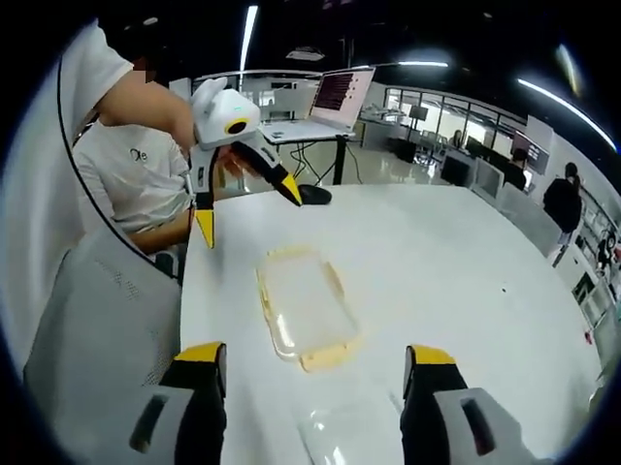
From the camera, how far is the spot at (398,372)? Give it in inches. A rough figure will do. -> I'd say 8 inches.
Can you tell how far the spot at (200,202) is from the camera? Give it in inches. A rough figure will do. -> Estimated at 9 inches.
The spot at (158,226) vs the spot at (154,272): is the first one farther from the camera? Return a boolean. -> true
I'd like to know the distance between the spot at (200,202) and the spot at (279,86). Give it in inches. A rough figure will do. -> approx 219 inches
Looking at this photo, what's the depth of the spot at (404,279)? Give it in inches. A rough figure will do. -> It's 13 inches away.
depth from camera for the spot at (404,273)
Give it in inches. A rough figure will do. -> Roughly 13 inches.
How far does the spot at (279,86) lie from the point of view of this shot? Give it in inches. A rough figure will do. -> Roughly 156 inches from the viewpoint.
